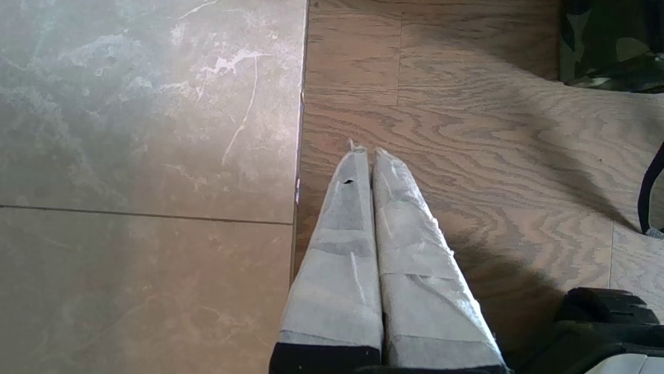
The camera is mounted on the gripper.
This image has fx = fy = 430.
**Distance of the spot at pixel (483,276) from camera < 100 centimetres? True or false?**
True

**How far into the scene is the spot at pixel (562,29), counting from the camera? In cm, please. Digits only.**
57.9

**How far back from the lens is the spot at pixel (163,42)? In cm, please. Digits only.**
59.2

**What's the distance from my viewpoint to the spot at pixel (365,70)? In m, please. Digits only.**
0.593

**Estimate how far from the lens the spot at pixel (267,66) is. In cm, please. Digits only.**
59.2

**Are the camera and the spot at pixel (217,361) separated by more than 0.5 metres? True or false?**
True

